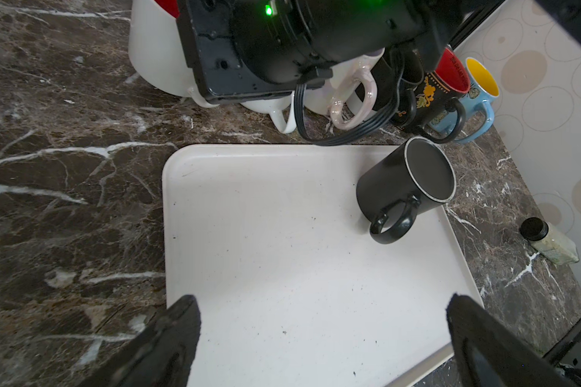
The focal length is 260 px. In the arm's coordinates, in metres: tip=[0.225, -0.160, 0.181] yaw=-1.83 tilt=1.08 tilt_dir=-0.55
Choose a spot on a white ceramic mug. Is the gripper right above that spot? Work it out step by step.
White ceramic mug: pixel (324, 100)
Spot straight below the gripper: (232, 325)
Gap right in the image ≈ 0.075 m
Gap up in the image ≈ 0.254 m
Image right, in the arm's axes = (cos(yaw), sin(yaw)) = (cos(-1.83), sin(-1.83)) = (-0.256, -0.967)
Image up, in the arm's axes = (-sin(yaw), cos(yaw)) = (0.967, -0.256)
Move = gap right * image right + gap up * image up = 0.075 * (-0.256, -0.967) + 0.254 * (0.967, -0.256) = (0.226, -0.138) m
Goal = tip + move = (0.225, -0.160) + (0.226, -0.138) = (0.451, -0.298) m
Length of the move = sqrt(0.226^2 + (-0.138)^2) = 0.265 m
Lined up (within 0.02 m)? 0.265 >= 0.02, so no
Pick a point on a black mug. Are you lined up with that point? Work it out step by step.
Black mug: pixel (408, 184)
Spot straight below the gripper: (232, 325)
Gap right in the image ≈ 0.148 m
Gap up in the image ≈ 0.123 m
Image right, in the arm's axes = (cos(yaw), sin(yaw)) = (cos(-1.83), sin(-1.83)) = (-0.256, -0.967)
Image up, in the arm's axes = (-sin(yaw), cos(yaw)) = (0.967, -0.256)
Move = gap right * image right + gap up * image up = 0.148 * (-0.256, -0.967) + 0.123 * (0.967, -0.256) = (0.081, -0.175) m
Goal = tip + move = (0.225, -0.160) + (0.081, -0.175) = (0.306, -0.335) m
Length of the move = sqrt(0.081^2 + (-0.175)^2) = 0.193 m
Lined up (within 0.02 m)? 0.193 >= 0.02, so no
